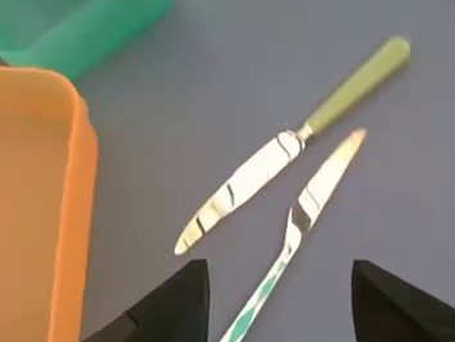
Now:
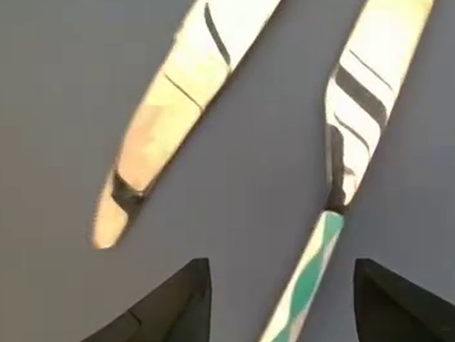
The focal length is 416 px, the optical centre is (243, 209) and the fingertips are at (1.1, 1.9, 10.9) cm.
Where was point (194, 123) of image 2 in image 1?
[217, 222]
